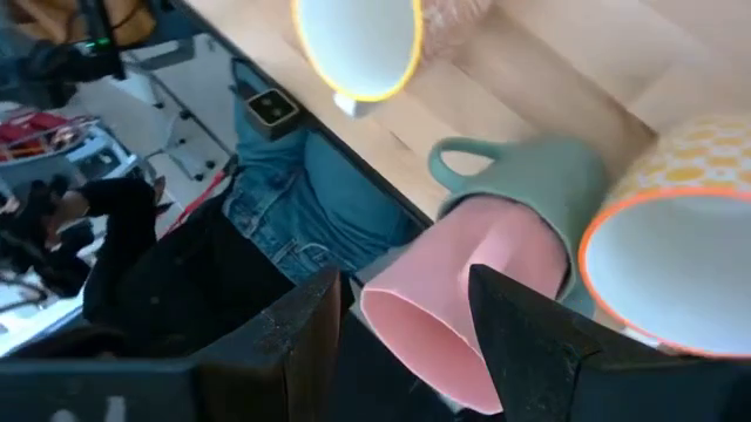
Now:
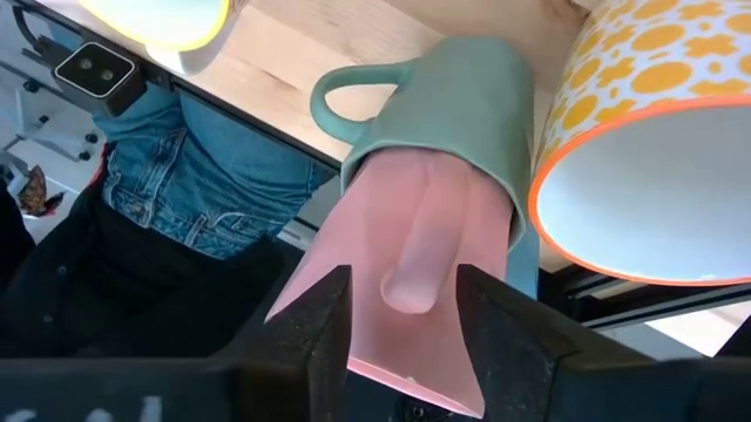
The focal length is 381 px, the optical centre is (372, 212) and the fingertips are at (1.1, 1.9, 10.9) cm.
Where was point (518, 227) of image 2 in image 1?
[569, 281]
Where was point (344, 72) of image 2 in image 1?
[458, 139]
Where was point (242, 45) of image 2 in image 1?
[383, 113]
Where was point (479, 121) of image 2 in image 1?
[552, 189]
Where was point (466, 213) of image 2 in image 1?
[526, 250]
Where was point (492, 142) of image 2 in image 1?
[561, 206]
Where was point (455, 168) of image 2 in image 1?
[528, 217]
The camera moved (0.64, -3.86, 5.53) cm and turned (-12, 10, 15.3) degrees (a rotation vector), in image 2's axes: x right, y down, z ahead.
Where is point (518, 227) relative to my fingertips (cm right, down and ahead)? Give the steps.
Same point in image 1: (569, 281)
Lens distortion: small
Without the rotation = (569, 281) rotated by (12, -10, -15.3) degrees = (491, 157)
Parallax in y = 157 - 227 = -70 px
Pixels from centre = 157 - 212 = -55 px
Depth = (focal length * move down - pixels from centre * move ahead) / parallax = (381 * (-3.86) - (-55) * 5.53) / (-70) = (-1470.66 - (-304.15)) / (-70) = -1166.51 / (-70) = 16.7 cm
Right of the camera = (x - centre x) * depth / focal length = (518 - 372) * 16.7 / 381 = 6.4 cm
Down from the camera = (y - centre y) * depth / focal length = (227 - 212) * 16.7 / 381 = 0.7 cm
Offset = (right, down, depth) - fingertips = (6.4, 0.7, 16.7) - (1.1, 1.9, 10.9) = (5.3, -1.2, 5.8) cm
Between the fingers? no
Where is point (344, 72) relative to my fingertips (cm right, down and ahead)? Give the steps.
Same point in image 1: (458, 139)
Lens distortion: small
Without the rotation = (458, 139) rotated by (12, -10, -15.3) degrees = (360, 42)
Parallax in y = 42 - 72 = -30 px
Pixels from centre = 42 - 212 = -170 px
Depth = (focal length * move down - pixels from centre * move ahead) / parallax = (381 * (-3.86) - (-170) * 5.53) / (-30) = (-1470.66 - (-940.1)) / (-30) = -530.56 / (-30) = 17.7 cm
Right of the camera = (x - centre x) * depth / focal length = (344 - 372) * 17.7 / 381 = -1.3 cm
Down from the camera = (y - centre y) * depth / focal length = (72 - 212) * 17.7 / 381 = -6.5 cm
Offset = (right, down, depth) - fingertips = (-1.3, -6.5, 17.7) - (1.1, 1.9, 10.9) = (-2.4, -8.4, 6.8) cm
Between the fingers? no
